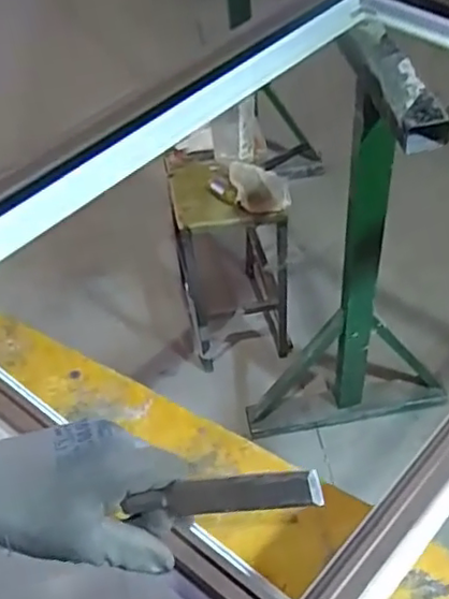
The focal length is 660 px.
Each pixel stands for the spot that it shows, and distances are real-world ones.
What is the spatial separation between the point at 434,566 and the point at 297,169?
184.8 centimetres

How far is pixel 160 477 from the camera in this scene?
401mm

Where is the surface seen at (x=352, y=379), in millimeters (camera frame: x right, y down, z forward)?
(300, 189, 1507)

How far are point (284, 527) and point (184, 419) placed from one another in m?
0.133

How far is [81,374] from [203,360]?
1.134 meters

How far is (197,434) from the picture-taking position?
1.830 ft

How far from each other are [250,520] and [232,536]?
0.020m

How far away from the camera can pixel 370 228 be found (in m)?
1.180

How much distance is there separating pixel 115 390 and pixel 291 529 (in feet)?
0.672

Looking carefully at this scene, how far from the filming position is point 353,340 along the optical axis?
1.383m

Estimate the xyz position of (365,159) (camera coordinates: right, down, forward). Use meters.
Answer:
(0.223, -0.213, 1.062)

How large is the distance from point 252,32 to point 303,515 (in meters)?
0.628

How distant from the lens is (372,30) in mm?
986

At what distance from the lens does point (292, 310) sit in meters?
2.169

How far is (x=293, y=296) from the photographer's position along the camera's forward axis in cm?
214.4

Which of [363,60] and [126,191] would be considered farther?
[126,191]

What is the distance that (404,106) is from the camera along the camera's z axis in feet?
2.859

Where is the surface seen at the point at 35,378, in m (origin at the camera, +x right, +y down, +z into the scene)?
(-0.172, 0.075, 0.619)

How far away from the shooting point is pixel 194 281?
63.40 inches
